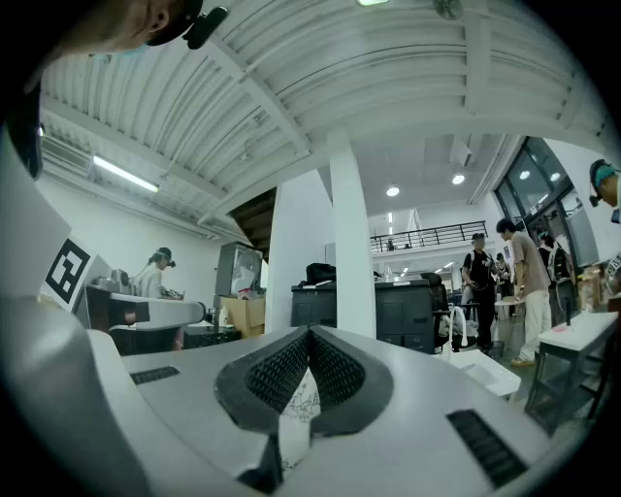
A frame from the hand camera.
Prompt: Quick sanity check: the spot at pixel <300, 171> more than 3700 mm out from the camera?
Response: nope

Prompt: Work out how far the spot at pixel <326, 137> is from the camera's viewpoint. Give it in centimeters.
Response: 131.5

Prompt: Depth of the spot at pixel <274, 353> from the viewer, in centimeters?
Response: 7.0

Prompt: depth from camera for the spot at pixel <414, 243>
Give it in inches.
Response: 210.4

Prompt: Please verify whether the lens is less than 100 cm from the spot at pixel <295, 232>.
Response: nope

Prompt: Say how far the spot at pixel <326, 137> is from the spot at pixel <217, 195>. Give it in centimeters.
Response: 185.3

